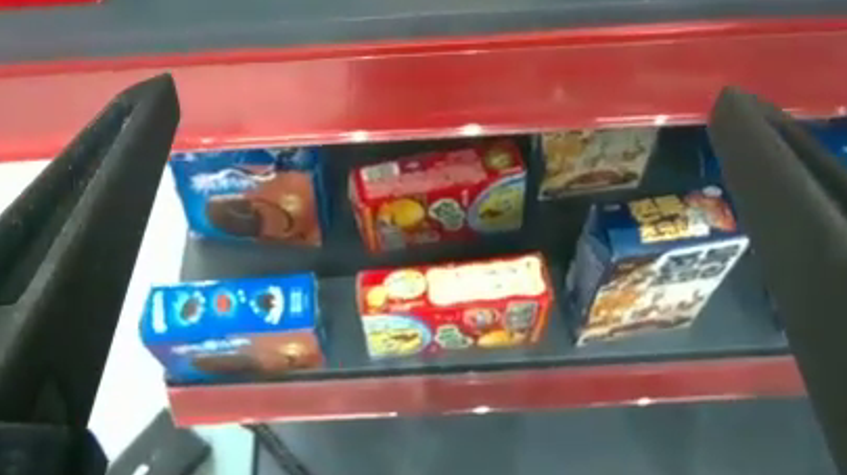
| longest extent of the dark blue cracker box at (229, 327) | 132 mm |
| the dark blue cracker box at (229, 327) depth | 519 mm |
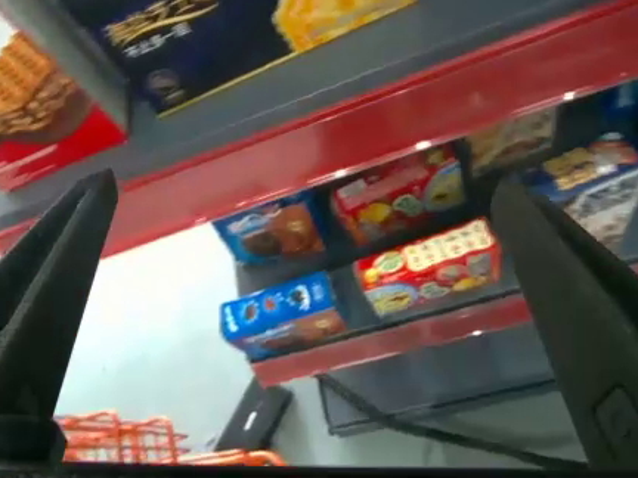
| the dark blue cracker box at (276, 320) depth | 546 mm |
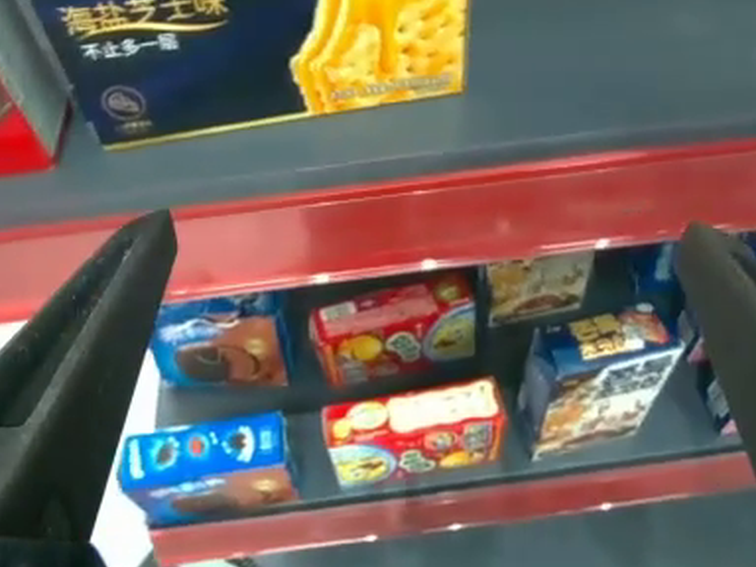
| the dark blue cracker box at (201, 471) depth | 514 mm |
